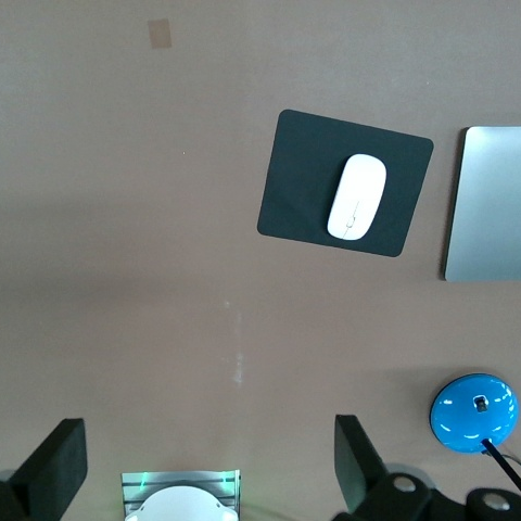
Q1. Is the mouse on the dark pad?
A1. Yes, it is.

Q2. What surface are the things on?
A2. A plain beige-grey surface

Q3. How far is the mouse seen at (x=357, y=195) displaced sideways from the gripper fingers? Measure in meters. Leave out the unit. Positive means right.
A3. 0.162

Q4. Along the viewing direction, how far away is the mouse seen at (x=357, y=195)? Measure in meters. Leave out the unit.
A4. 0.540

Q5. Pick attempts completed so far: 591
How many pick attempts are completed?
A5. 591 pick attempts

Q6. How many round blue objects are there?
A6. One

